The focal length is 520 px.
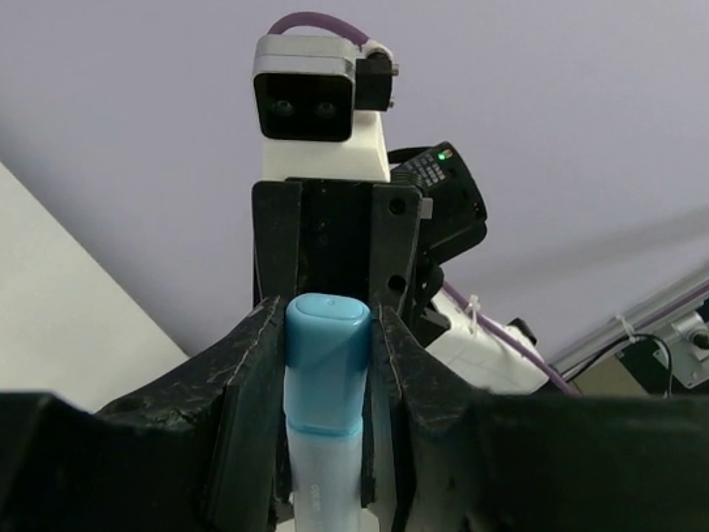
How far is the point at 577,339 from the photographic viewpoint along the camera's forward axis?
0.774 metres

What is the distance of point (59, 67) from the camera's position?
2.229 ft

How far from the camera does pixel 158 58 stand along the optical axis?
67.5 cm

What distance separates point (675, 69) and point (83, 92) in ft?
2.568

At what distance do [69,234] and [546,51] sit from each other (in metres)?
0.689

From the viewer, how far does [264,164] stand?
0.776ft

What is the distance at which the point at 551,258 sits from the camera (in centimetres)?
73.6

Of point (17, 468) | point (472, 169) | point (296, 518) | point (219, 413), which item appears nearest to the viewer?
point (17, 468)

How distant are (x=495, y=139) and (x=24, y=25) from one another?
0.645 metres

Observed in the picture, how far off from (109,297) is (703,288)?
827 mm

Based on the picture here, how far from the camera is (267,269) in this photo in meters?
0.208

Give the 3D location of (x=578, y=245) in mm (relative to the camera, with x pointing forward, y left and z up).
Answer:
(729, -318, 30)

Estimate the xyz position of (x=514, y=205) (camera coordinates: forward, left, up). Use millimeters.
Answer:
(714, -222, 84)

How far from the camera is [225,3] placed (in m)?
0.652

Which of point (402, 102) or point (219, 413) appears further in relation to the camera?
point (402, 102)

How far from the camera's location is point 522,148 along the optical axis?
690mm

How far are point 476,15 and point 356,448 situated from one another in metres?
0.628

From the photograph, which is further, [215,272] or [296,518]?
[215,272]

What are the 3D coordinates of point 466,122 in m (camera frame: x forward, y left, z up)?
(0.682, -0.149, 0.192)

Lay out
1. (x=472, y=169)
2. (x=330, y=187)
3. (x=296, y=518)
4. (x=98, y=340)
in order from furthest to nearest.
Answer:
(x=472, y=169)
(x=98, y=340)
(x=330, y=187)
(x=296, y=518)

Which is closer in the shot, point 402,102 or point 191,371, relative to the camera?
point 191,371

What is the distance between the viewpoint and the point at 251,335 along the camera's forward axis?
0.113 meters

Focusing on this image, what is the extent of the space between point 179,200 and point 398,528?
726mm
